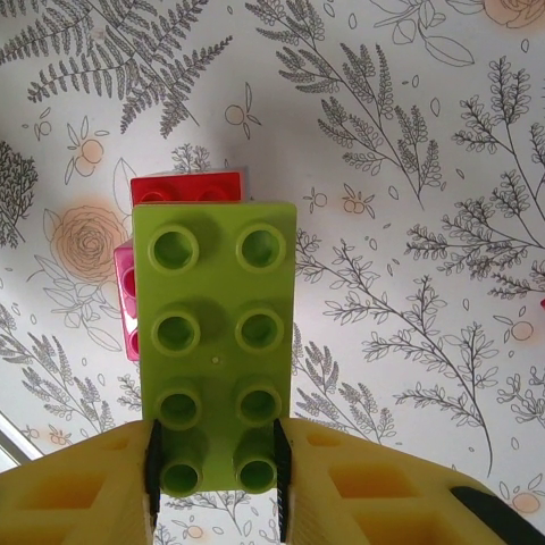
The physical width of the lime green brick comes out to 30 mm.
